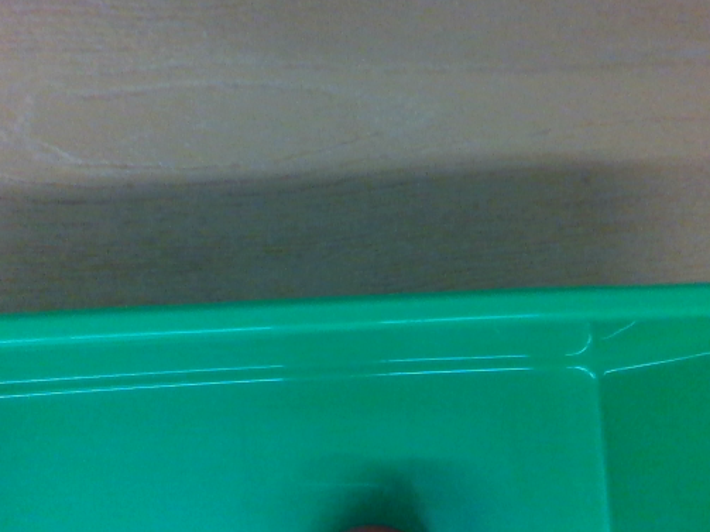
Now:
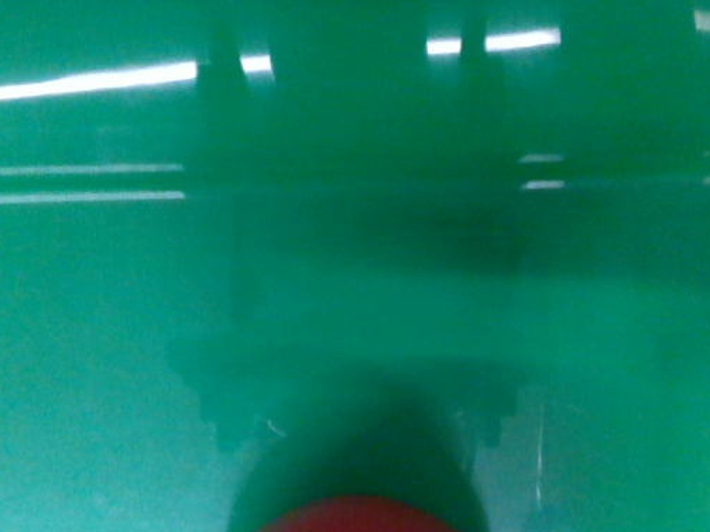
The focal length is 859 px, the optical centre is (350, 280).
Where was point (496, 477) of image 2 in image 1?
[436, 519]
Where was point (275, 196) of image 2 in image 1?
[324, 380]
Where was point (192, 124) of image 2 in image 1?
[285, 347]
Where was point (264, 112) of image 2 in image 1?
[319, 340]
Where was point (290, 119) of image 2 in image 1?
[331, 343]
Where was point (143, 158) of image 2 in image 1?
[261, 364]
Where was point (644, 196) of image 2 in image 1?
[500, 377]
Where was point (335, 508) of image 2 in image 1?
[359, 530]
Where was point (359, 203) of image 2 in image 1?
[365, 383]
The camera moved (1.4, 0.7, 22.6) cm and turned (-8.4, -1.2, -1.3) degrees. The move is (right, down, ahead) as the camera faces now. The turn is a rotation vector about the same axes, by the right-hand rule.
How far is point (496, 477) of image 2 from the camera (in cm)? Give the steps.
Match in image 1: (436, 519)
Lens distortion: small
With the camera's turn undone = (436, 519) rotated by (8.4, 1.2, 1.3) degrees = (448, 390)
Parallax in y = 390 − 477 = -87 px
Pixels from centre = 390 − 280 = 110 px
Depth = (focal length × move down − pixels from centre × move ahead) ÷ parallax = (859 × 0.7 − 110 × 22.6) ÷ (-87) = (601.3 − 2486) ÷ (-87) = -1884.7 ÷ (-87) = 21.7 cm
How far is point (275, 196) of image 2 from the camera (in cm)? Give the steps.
Match in image 1: (324, 380)
Lens distortion: small
With the camera's turn undone = (324, 380) rotated by (8.4, 1.2, 1.3) degrees = (341, 253)
Parallax in x = 341 − 275 = 66 px
Pixels from centre = 341 − 350 = -9 px
Depth = (focal length × move right − pixels from centre × move ahead) ÷ parallax = (859 × 1.4 − (-9) × 22.6) ÷ 66 = (1202.6 − (-203.4)) ÷ 66 = 1406 ÷ 66 = 21.3 cm
